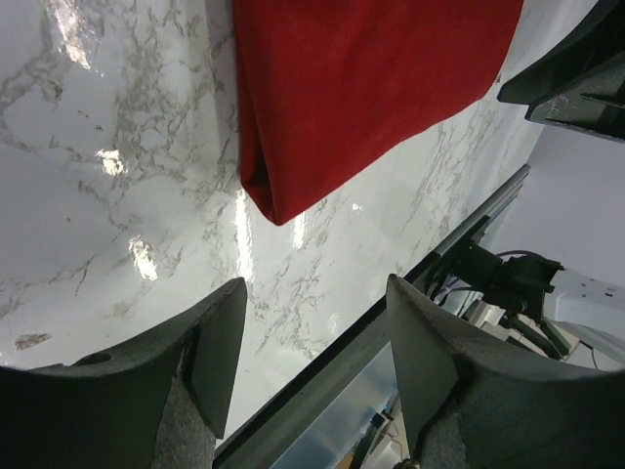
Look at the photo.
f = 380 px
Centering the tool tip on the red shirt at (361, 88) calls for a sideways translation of 2.1 cm right.
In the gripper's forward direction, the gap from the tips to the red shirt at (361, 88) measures 7.6 cm.
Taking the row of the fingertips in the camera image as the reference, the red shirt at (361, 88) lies above it.
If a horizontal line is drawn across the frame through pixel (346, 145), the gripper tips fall below it.
